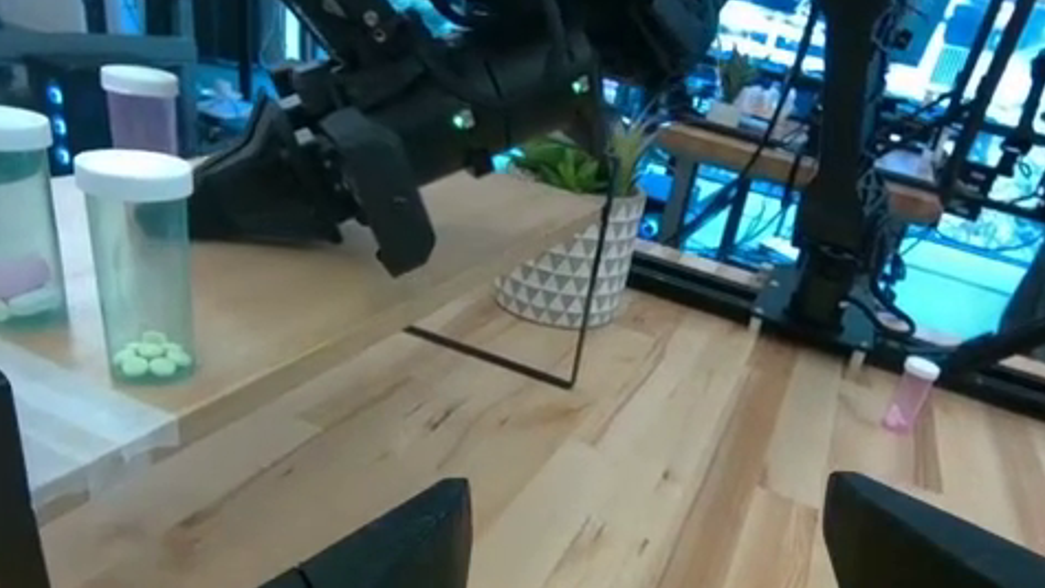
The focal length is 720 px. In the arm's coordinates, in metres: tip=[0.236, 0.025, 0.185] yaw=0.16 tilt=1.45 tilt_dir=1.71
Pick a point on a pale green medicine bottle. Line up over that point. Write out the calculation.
Pale green medicine bottle: pixel (137, 181)
Where the gripper would land: below the picture
Gap right in the picture ≈ -0.129 m
Gap up in the picture ≈ 0.097 m
Picture right, in the arm's axes = (cos(yaw), sin(yaw)) = (cos(0.16), sin(0.16)) = (0.987, 0.159)
Picture up, in the arm's axes = (-sin(yaw), cos(yaw)) = (-0.159, 0.987)
Move = gap right × picture right + gap up × picture up = -0.129 × (0.987, 0.159) + 0.097 × (-0.159, 0.987) = (-0.143, 0.075) m
New position = tip + move = (0.236, 0.025) + (-0.143, 0.075) = (0.093, 0.100) m
Distance to move = √((-0.143)² + 0.075²) = 0.161 m
Lined up before the move (within 0.02 m)? 0.161 ≥ 0.02, so no
